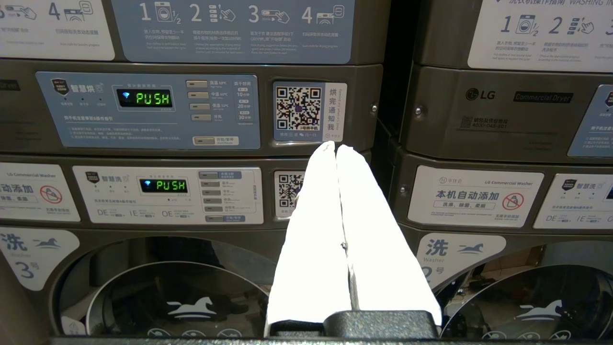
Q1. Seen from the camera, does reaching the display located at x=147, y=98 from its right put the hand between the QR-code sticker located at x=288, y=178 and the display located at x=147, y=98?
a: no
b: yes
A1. b: yes

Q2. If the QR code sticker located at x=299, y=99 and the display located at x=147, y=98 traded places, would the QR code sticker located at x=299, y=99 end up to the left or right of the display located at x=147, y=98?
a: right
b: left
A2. b: left

